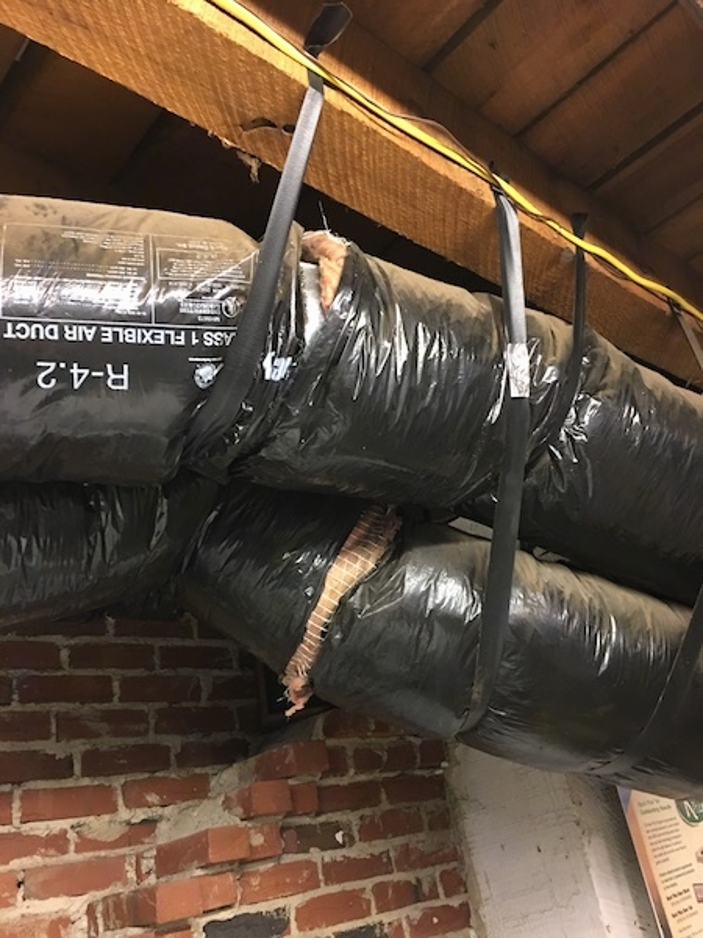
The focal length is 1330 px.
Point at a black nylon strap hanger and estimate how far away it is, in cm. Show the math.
Location: (510, 466)
Opposite edges: (467, 729), (514, 208)
Apparent size = sqrt((514 - 467)^2 + (729 - 208)^2) = 523 px
Physical size: about 62.4 cm
Depth = focal length * physical size / apparent size = 1330 * 62.4 / 523 = 158.7 cm
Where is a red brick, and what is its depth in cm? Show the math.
Location: (169, 901)
Opposite edges: (103, 916), (236, 887)
Apparent size = sqrt((236 - 103)^2 + (916 - 887)^2) = 136 px
Physical size: about 20.9 cm
Depth = focal length * physical size / apparent size = 1330 * 20.9 / 136 = 204.4 cm
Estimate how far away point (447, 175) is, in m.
1.73
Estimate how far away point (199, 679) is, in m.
2.39
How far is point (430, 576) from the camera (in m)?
1.63
